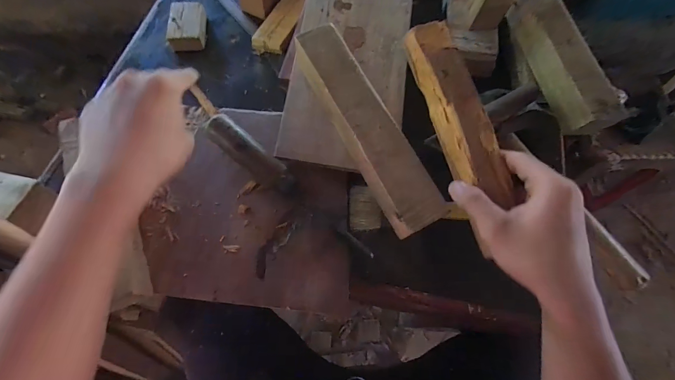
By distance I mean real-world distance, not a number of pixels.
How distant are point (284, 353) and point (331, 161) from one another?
344mm

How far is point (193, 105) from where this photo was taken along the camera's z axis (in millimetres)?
385

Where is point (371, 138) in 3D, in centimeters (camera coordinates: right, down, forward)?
(3.4, -5.1, 31.5)

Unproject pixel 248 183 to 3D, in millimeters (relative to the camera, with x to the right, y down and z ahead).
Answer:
(-98, -8, 347)

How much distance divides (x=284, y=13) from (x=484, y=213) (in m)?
0.390

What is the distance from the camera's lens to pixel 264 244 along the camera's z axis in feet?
1.078

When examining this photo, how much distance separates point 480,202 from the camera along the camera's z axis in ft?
0.847

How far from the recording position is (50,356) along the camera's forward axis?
20.2 centimetres

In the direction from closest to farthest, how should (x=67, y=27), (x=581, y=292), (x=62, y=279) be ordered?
1. (x=62, y=279)
2. (x=581, y=292)
3. (x=67, y=27)

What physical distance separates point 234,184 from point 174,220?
7.1 centimetres

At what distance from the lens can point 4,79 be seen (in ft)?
3.989

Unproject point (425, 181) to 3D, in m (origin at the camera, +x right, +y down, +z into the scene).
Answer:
(0.084, -0.008, 0.301)

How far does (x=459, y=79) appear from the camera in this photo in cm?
30.0

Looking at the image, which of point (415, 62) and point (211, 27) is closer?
point (415, 62)

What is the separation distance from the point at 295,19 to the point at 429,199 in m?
0.327

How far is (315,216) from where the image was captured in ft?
1.103

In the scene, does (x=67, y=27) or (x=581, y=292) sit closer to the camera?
(x=581, y=292)

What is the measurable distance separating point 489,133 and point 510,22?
240 mm

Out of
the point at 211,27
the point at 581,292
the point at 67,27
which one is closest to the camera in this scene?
the point at 581,292

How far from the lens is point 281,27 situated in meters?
0.443

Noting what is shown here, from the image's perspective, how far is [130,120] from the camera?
23.2 cm

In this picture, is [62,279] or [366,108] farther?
[366,108]

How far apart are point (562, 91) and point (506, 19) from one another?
139 mm
